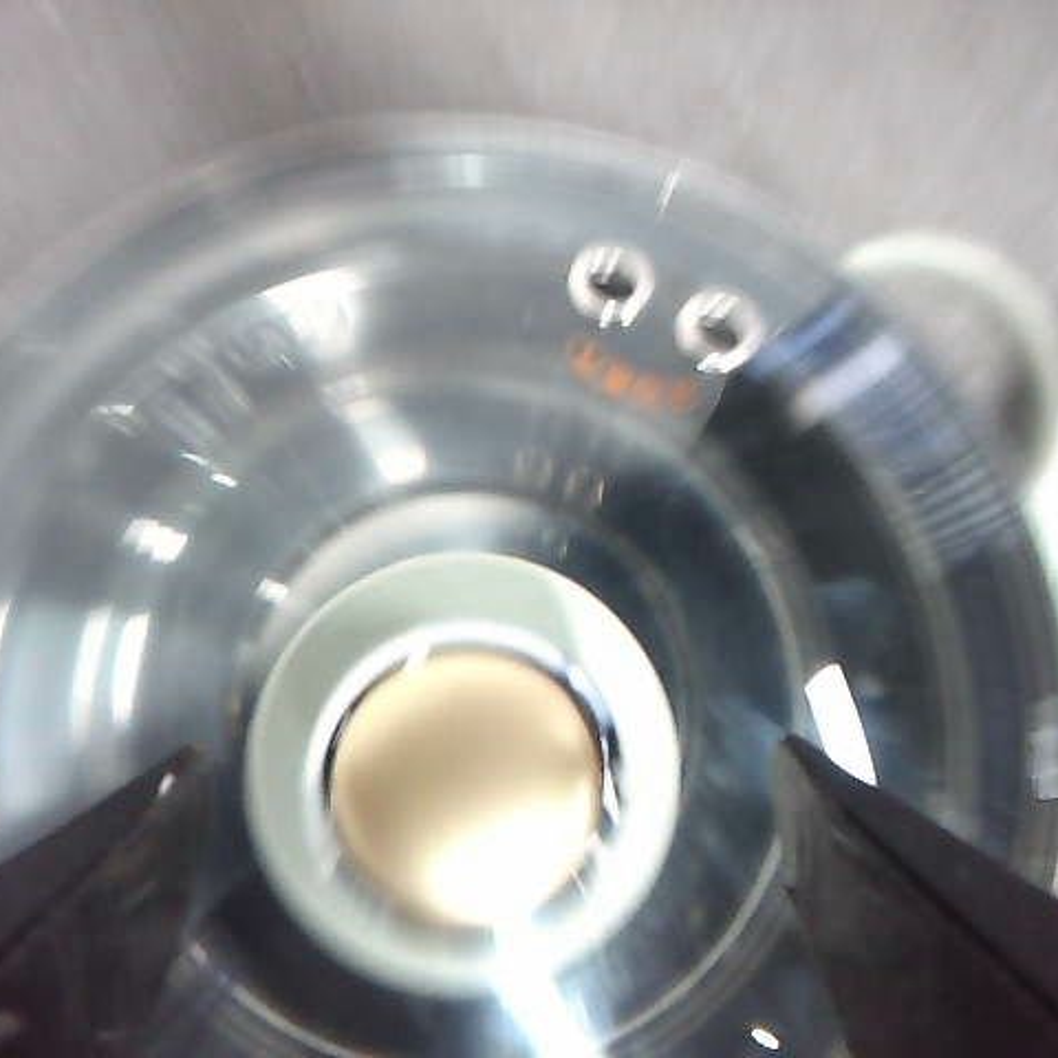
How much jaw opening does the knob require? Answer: 1.5 inches.
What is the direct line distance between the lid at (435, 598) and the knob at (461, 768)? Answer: 1.0 inches.
